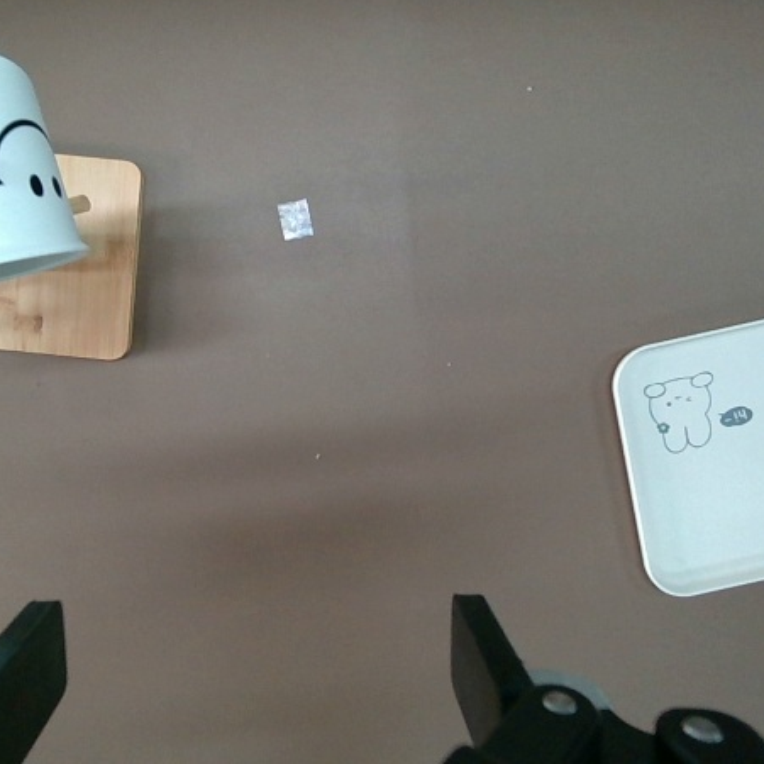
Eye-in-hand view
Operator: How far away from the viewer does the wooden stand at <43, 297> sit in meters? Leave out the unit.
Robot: 0.531
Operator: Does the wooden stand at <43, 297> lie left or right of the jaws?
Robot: left
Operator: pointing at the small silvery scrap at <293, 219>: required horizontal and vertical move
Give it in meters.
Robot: 0.002 right / 0.148 up
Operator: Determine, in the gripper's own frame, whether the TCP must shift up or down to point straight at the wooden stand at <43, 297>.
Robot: up
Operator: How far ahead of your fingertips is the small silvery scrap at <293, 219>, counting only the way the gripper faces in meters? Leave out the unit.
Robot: 0.388
